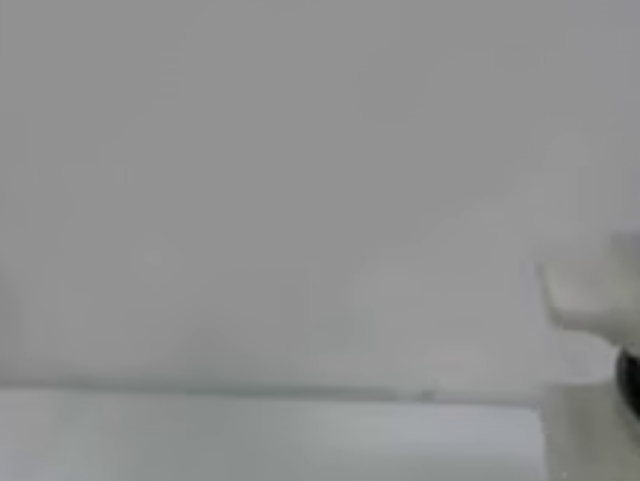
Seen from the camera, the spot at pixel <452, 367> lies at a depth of 693 millimetres.
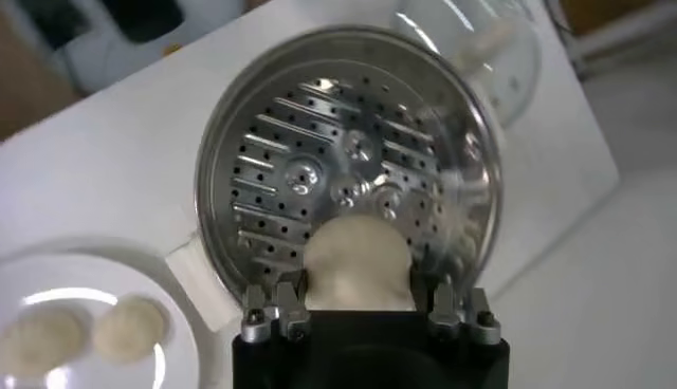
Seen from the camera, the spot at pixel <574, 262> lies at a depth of 618 millimetres.
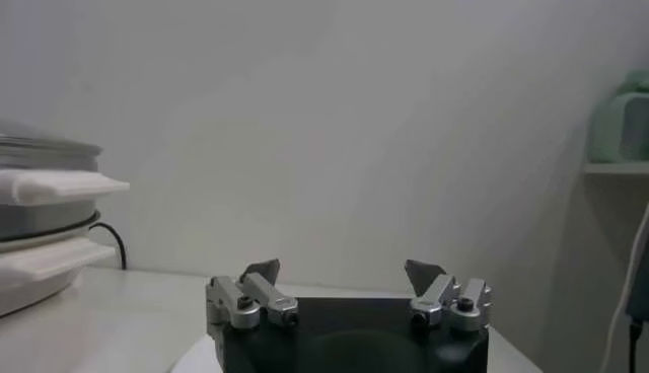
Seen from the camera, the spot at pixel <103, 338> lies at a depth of 386 millimetres.
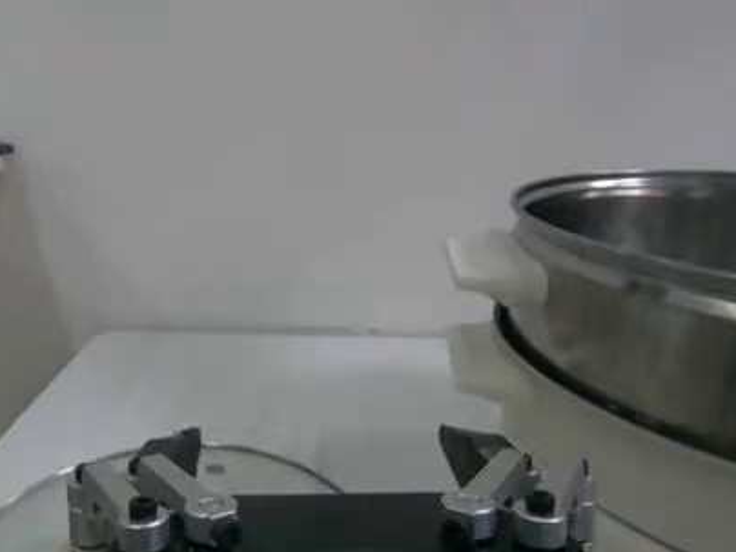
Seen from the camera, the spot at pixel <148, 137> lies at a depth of 634 millimetres.
